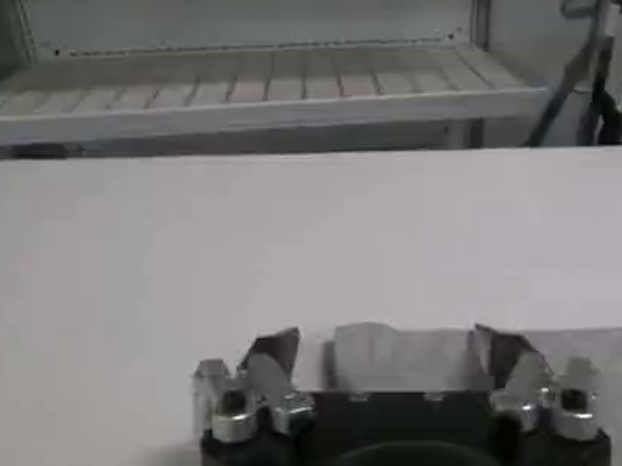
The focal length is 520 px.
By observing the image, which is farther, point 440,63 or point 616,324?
point 440,63

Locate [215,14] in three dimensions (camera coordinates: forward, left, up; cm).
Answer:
(103.5, 18.8, 43.6)

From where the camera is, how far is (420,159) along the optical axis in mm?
408

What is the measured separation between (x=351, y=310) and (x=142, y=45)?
0.974 m

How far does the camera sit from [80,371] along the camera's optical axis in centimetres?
23.4

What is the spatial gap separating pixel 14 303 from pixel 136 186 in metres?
0.138

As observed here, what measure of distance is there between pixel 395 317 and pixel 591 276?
0.366ft

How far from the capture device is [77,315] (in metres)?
0.267

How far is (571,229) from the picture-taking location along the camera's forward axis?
0.995 ft

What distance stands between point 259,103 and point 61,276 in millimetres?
510

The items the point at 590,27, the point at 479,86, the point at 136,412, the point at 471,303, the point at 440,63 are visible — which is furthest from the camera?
the point at 440,63

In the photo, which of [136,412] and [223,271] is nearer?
[136,412]

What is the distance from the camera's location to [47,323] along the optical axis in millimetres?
264

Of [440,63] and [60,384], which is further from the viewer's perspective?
[440,63]

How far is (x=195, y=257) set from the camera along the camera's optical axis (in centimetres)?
30.6

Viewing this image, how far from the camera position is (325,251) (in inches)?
11.87

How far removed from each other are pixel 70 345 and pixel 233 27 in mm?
929

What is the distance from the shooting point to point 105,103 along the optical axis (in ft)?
2.647

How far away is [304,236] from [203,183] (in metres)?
0.112

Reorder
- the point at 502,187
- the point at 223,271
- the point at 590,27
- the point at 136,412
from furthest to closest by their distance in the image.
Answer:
1. the point at 590,27
2. the point at 502,187
3. the point at 223,271
4. the point at 136,412

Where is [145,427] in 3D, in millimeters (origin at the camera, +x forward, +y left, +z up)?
(205, 63, -74)

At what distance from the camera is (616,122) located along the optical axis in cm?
87.9

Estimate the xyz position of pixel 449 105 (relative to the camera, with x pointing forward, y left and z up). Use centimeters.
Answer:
(74.2, -20.6, 18.9)
